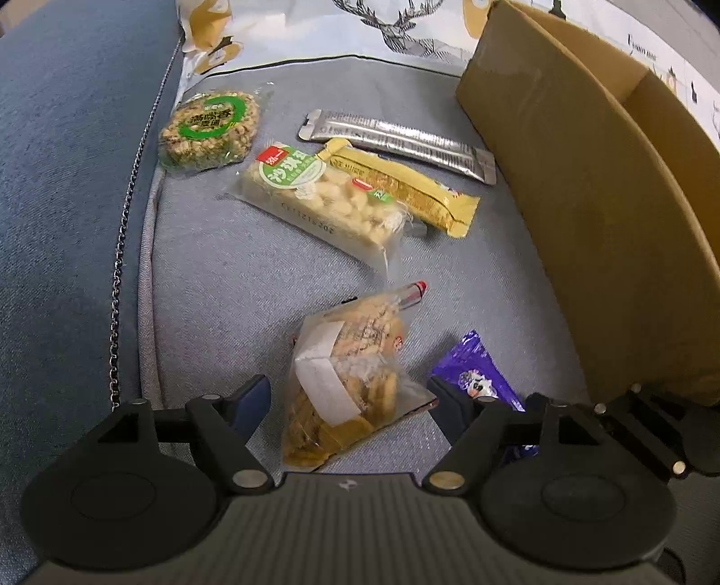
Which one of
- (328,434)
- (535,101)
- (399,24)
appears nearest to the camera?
(328,434)

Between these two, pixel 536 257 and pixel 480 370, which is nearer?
pixel 480 370

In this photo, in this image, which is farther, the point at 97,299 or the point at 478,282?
the point at 478,282

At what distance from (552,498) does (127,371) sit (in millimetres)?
185

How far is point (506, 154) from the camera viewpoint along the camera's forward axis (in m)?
0.244

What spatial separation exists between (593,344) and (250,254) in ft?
0.788

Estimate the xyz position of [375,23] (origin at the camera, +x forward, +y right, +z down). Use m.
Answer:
(0.338, 0.034, -0.380)

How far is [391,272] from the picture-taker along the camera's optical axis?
207mm

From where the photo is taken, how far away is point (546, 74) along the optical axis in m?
0.169

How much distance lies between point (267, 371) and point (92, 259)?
0.113 metres

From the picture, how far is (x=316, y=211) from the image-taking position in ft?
0.624

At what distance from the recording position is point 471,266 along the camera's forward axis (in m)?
0.216

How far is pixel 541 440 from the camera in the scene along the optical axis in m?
0.067

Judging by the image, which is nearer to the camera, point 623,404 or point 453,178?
point 623,404

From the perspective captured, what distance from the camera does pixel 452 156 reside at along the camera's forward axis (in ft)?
0.803

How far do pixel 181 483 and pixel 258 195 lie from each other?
18.3cm

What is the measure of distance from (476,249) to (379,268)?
7.7 centimetres

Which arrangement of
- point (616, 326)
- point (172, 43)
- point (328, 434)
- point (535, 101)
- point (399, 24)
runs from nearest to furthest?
point (328, 434) < point (616, 326) < point (535, 101) < point (172, 43) < point (399, 24)

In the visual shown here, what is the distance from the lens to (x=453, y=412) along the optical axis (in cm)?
11.0

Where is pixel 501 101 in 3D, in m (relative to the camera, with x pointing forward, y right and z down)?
(0.229, 0.129, -0.172)

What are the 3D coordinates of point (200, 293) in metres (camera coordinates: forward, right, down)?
(0.193, -0.093, -0.006)

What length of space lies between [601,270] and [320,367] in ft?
0.615

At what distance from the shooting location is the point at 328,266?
20.5cm
